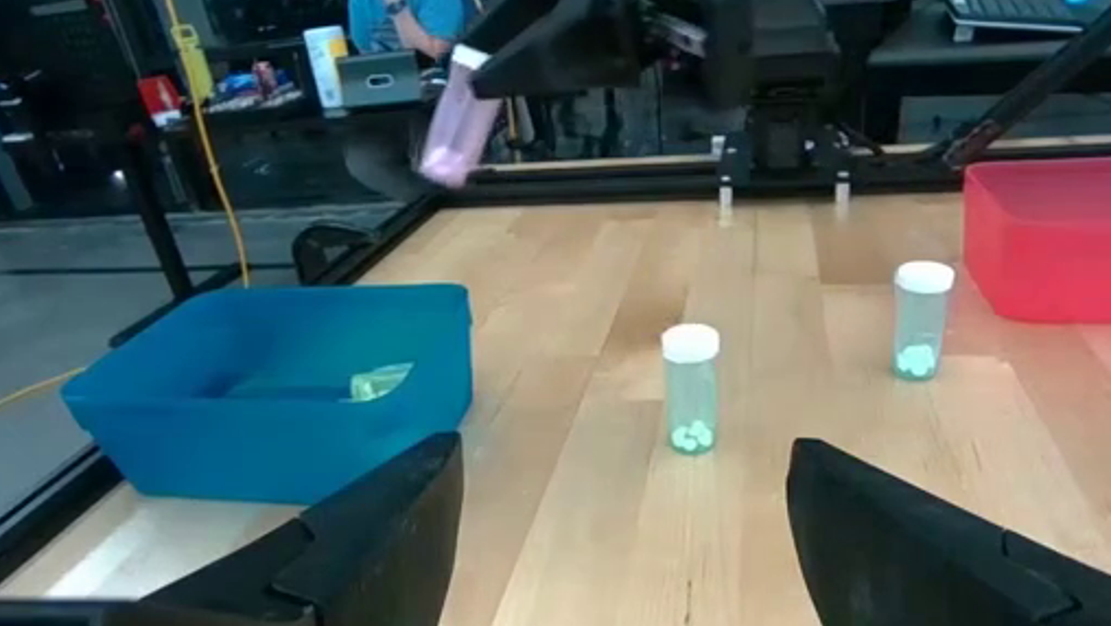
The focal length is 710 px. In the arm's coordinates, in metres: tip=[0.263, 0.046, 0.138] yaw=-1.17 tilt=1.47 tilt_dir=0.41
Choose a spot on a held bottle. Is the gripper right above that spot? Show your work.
Held bottle: pixel (453, 121)
Spot straight below the gripper: below the picture
Error right in the picture ~ -0.061 m
Error up in the picture ~ 0.253 m
Picture right, in the arm's axes = (cos(yaw), sin(yaw)) = (cos(-1.17), sin(-1.17)) = (0.390, -0.921)
Picture up, in the arm's axes = (-sin(yaw), cos(yaw)) = (0.921, 0.390)
Move = error right * picture right + error up * picture up = -0.061 * (0.390, -0.921) + 0.253 * (0.921, 0.390) = (0.209, 0.155) m
Goal = tip + move = (0.263, 0.046) + (0.209, 0.155) = (0.472, 0.201) m
Distance to move = sqrt(0.209**2 + 0.155**2) = 0.260 m
Lined up (within 0.02 m)? 0.260 >= 0.02, so no
